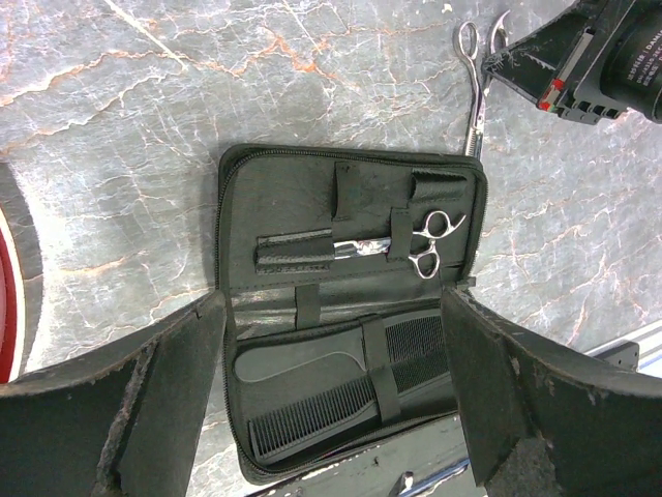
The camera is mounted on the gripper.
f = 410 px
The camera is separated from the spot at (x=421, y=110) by thirty-two centimetres.
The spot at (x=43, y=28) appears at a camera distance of twenty centimetres.
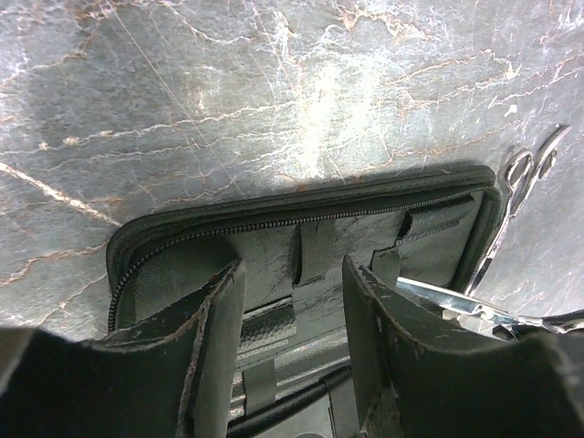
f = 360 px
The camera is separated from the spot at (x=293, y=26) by twelve centimetres.
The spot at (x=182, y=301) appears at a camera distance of ten centimetres.
